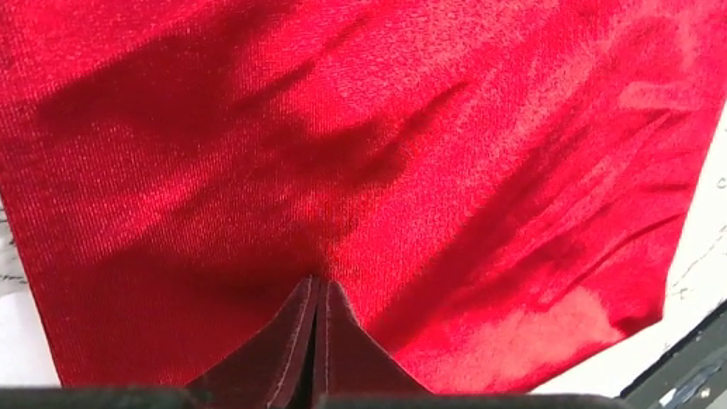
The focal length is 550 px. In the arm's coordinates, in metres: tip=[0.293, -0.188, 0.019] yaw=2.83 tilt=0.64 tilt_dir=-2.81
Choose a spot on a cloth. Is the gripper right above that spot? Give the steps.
Cloth: pixel (433, 96)
Where the gripper would land: (313, 286)
Error right in the picture ≈ 0.036 m
Error up in the picture ≈ 0.048 m
Picture right, in the arm's axes = (cos(yaw), sin(yaw)) = (cos(2.83), sin(2.83)) = (-0.952, 0.307)
Picture up, in the arm's axes = (-sin(yaw), cos(yaw)) = (-0.307, -0.952)
Move = error right × picture right + error up × picture up = 0.036 × (-0.952, 0.307) + 0.048 × (-0.307, -0.952) = (-0.049, -0.035) m
New position = tip + move = (0.293, -0.188) + (-0.049, -0.035) = (0.244, -0.223) m
Length of the move = √((-0.049)² + (-0.035)²) = 0.060 m
Lined up (within 0.02 m)? 0.060 ≥ 0.02, so no
